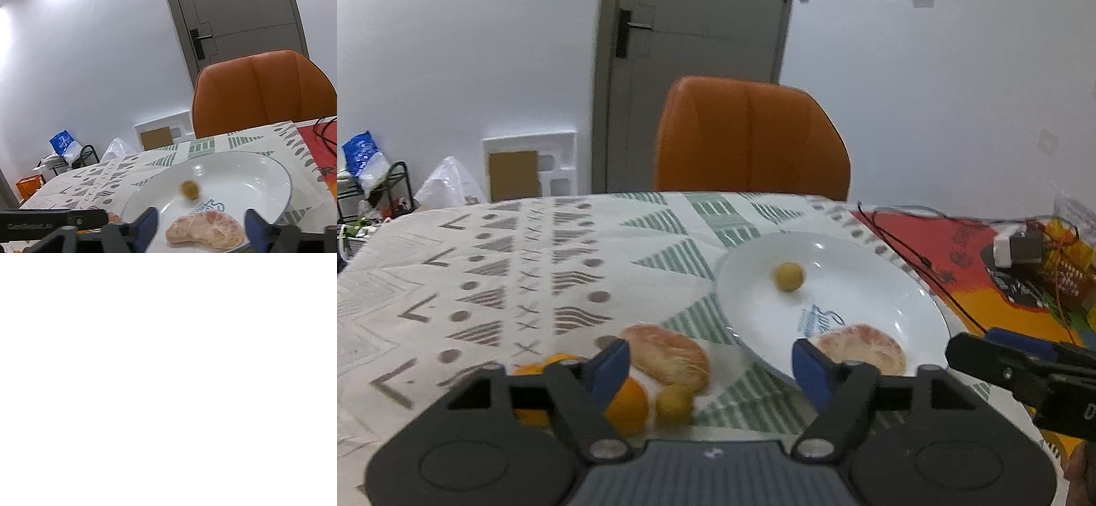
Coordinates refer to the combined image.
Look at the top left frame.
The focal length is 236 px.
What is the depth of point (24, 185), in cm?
205.9
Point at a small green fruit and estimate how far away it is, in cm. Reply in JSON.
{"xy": [190, 189], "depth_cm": 31.8}
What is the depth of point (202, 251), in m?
0.23
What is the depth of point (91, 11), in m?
1.46
